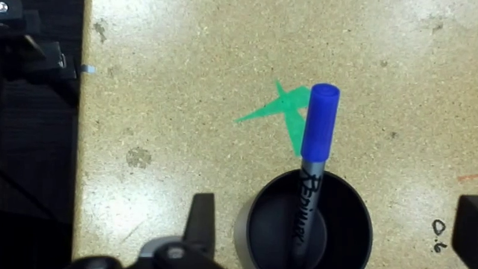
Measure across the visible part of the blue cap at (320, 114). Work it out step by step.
True size: about 4.4 cm
Endpoints: (313, 161), (326, 83)
Size in the image = sqrt((326 - 313)^2 + (161 - 83)^2) = 79 px
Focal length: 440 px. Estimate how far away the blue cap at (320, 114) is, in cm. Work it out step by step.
Distance = focal length * true size / size in the image = 440 * 4.4 / 79 = 24.5 cm
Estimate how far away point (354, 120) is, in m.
0.410
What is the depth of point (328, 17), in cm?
42.9
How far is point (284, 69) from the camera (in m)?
0.409
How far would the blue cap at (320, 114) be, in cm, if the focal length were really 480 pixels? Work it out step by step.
Distance = focal length * true size / size in the image = 480 * 4.4 / 79 = 26.7 cm
